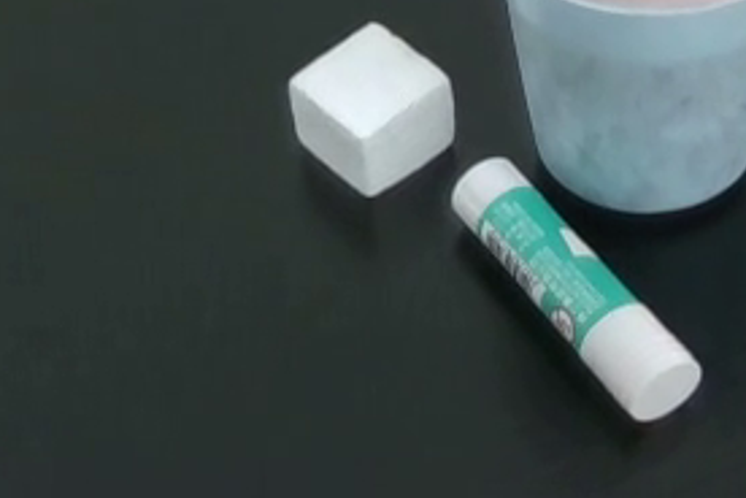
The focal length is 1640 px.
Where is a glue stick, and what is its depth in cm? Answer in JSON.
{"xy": [633, 355], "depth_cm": 41.2}
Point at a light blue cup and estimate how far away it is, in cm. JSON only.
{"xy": [652, 104], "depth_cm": 42.3}
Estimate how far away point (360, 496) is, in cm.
42.0
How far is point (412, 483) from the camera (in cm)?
42.0
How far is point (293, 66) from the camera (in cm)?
53.3
